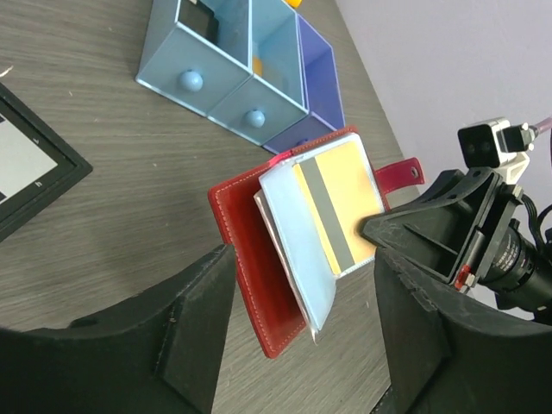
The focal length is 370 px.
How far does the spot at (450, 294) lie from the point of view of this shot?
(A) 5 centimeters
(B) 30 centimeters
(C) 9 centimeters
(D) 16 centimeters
(C)

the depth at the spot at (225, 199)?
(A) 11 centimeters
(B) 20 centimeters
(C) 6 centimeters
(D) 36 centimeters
(B)

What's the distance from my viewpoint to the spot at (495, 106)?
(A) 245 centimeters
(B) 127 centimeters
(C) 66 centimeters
(C)

